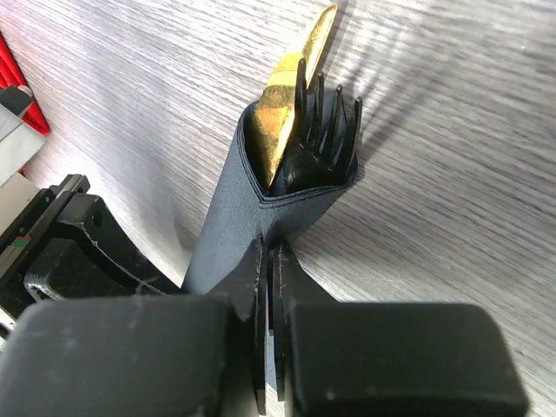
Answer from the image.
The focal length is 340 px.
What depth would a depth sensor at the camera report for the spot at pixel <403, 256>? Around 11.5 centimeters.
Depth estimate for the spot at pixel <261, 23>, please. Around 10.7 centimeters.
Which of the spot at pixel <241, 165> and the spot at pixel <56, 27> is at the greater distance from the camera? The spot at pixel <56, 27>.
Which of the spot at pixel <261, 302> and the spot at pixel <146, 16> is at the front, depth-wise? The spot at pixel <261, 302>.
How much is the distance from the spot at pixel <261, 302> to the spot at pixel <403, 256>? Around 5.6 centimeters.
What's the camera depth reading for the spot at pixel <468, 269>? Around 10.1 centimeters.
